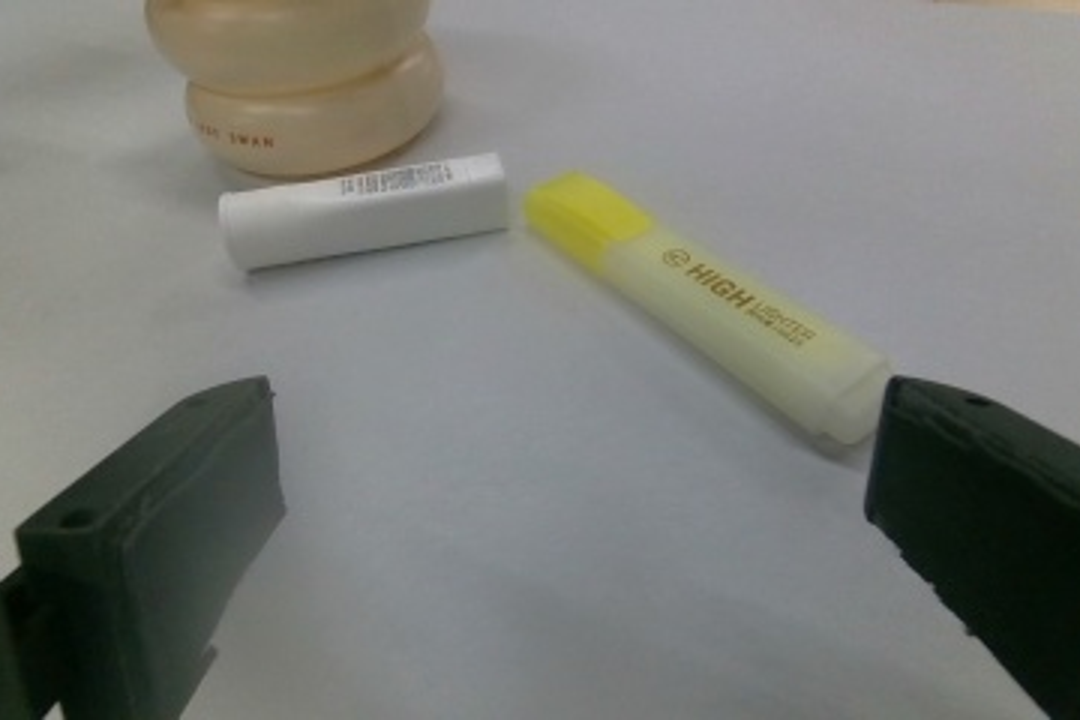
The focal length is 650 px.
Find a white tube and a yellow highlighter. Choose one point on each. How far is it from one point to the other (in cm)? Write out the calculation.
White tube: pixel (364, 205), depth ≈ 19.7 cm
Yellow highlighter: pixel (709, 301), depth ≈ 16.3 cm
Difference across the image ≈ 9.9 cm
Depth difference = 19.7 - 16.3 = 3.4 cm
Distance = √(difference across the image² + depth difference²) = √(9.9² + 3.4²) = 10.5 cm
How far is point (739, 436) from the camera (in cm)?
14.9
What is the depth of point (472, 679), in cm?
11.8
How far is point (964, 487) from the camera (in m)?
0.073
